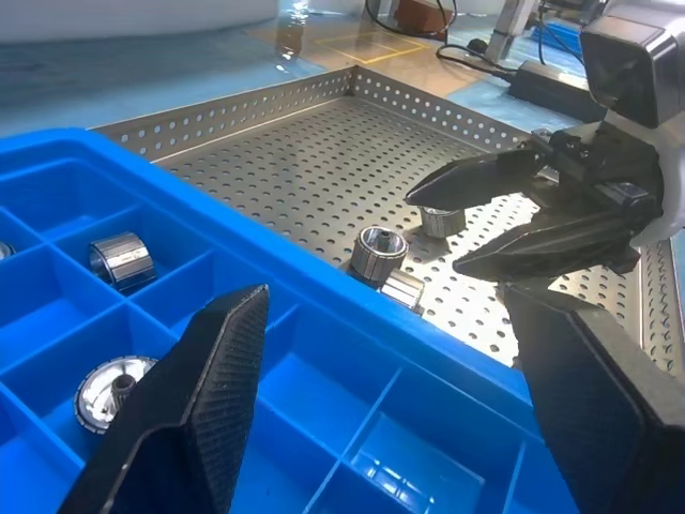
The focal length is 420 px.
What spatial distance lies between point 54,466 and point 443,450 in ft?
0.519

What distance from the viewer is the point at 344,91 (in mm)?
569

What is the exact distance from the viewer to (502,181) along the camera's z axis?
22.5 centimetres

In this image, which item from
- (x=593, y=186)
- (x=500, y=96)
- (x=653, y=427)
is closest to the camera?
(x=653, y=427)

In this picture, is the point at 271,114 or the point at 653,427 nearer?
the point at 653,427

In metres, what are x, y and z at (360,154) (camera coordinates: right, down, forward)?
(0.023, -0.115, 0.447)

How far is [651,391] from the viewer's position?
6.1cm

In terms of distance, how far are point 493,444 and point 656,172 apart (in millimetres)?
143

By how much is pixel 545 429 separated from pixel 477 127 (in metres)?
0.496

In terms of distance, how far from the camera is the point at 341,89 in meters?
0.562

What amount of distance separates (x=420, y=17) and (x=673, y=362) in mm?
969

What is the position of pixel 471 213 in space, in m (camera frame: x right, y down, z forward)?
(0.123, -0.045, 0.390)

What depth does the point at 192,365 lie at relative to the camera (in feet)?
0.224

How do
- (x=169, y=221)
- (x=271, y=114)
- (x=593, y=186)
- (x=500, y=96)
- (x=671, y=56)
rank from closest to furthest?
(x=671, y=56) → (x=593, y=186) → (x=169, y=221) → (x=271, y=114) → (x=500, y=96)

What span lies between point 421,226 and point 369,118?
0.771ft

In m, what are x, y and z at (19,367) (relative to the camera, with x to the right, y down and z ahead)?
(-0.118, 0.039, 0.154)

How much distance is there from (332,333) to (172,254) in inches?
4.12

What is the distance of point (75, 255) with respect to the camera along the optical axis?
0.212m

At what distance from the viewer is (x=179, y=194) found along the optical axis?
22.3cm

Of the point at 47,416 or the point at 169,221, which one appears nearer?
the point at 47,416

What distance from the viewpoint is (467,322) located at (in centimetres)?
27.6

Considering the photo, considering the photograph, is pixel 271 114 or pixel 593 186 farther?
pixel 271 114

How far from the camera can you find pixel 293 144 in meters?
0.436
